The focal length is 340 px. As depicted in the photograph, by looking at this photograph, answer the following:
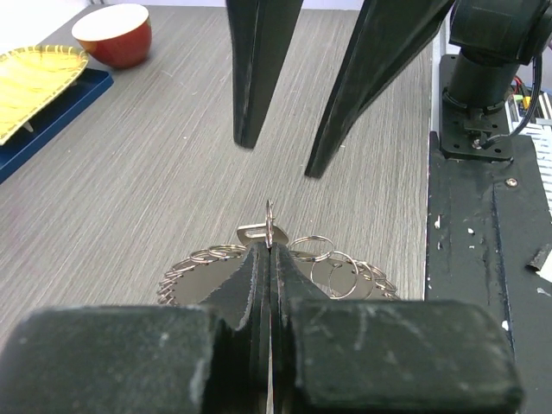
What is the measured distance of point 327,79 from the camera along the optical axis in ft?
1.559

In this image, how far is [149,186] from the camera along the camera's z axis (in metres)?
0.381

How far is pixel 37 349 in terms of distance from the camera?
1.24 inches

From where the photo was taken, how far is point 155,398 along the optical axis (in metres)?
0.030

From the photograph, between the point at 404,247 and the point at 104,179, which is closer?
the point at 404,247

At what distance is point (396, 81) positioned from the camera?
1.496 feet

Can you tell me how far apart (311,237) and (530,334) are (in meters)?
0.181

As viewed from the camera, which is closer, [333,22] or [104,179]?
[104,179]

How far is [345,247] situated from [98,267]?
0.234 m

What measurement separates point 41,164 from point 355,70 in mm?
454

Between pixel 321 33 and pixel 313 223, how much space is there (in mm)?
381

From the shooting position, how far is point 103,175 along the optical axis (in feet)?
1.310

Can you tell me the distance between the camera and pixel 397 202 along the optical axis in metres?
0.334

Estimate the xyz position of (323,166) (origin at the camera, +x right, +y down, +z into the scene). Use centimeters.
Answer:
(1.7, -1.5, 12.4)

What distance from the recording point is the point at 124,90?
1.667 ft

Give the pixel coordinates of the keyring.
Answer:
[206, 257]

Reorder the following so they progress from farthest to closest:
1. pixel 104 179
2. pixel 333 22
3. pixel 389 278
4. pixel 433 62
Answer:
1. pixel 333 22
2. pixel 433 62
3. pixel 104 179
4. pixel 389 278

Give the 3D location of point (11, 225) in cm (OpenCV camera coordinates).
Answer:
(-28.8, 2.0, 36.6)

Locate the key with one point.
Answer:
(253, 232)
